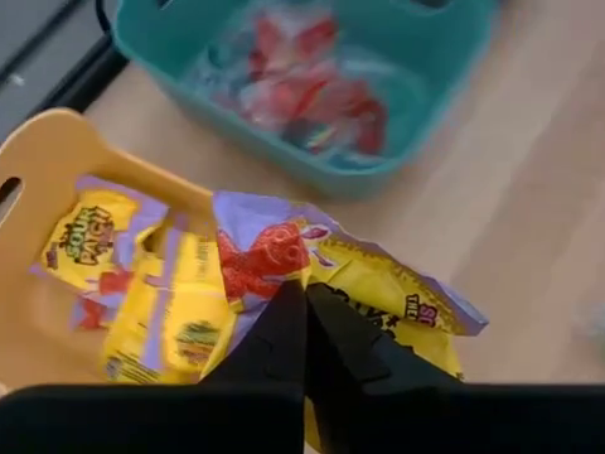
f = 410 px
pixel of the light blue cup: Not in the image
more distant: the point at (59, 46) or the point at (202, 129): The point at (59, 46)
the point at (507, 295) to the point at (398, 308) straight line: 185 millimeters
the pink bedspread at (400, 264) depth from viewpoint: Not found
